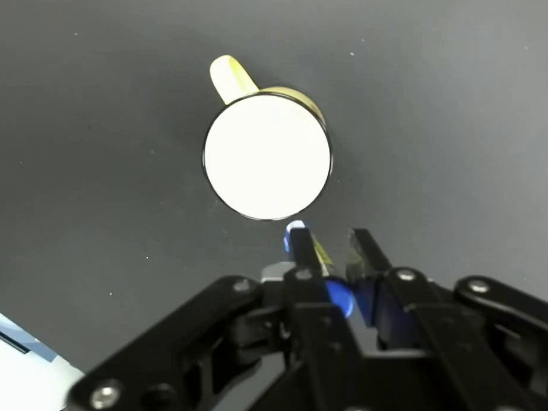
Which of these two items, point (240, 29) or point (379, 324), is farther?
point (240, 29)

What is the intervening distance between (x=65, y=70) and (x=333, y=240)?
0.30 metres

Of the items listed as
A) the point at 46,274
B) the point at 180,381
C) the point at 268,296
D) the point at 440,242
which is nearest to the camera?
the point at 180,381

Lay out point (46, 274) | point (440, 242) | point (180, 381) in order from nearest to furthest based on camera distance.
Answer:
point (180, 381) → point (440, 242) → point (46, 274)

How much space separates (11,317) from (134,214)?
232mm

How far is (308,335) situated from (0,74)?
436mm

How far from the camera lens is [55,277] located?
48.2cm

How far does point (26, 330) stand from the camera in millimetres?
519

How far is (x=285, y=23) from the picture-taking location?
1.171 ft

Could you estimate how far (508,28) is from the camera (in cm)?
34.0

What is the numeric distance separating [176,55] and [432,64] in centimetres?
21.5

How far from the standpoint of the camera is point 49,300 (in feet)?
1.63

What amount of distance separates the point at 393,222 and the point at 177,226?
211 mm

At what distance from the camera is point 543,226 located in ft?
1.28

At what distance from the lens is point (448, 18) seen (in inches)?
13.49

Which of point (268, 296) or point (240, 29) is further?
point (240, 29)

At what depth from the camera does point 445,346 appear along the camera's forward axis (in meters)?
0.09

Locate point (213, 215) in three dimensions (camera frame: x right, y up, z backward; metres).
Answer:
(-0.061, -0.010, -0.428)

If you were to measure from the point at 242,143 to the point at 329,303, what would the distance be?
0.21 metres

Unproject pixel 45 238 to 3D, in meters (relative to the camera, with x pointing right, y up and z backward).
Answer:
(-0.251, -0.037, -0.464)

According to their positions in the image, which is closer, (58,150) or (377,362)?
(377,362)

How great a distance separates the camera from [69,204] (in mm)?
445

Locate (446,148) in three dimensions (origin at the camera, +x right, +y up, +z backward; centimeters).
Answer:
(14.7, 4.9, -37.8)
